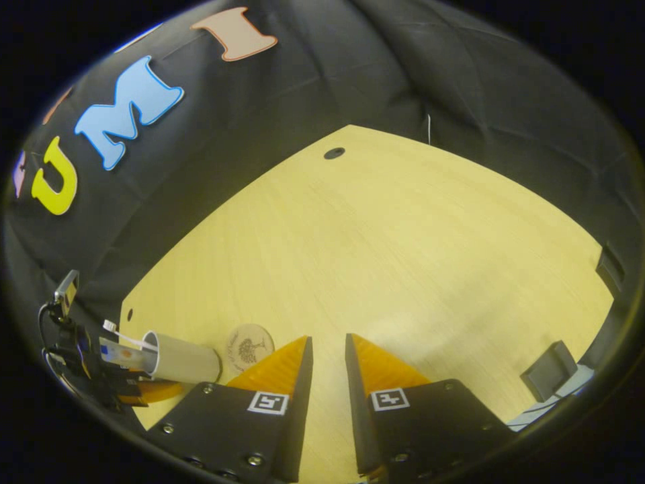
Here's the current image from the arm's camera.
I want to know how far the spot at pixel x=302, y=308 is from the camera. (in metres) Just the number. 0.237
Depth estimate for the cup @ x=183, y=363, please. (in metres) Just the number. 0.173
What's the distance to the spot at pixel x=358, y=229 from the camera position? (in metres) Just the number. 0.285
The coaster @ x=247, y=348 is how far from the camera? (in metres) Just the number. 0.221
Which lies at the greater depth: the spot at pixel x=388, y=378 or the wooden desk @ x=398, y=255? wooden desk @ x=398, y=255
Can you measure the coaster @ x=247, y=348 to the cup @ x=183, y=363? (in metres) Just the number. 0.083
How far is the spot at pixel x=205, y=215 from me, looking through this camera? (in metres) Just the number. 0.629
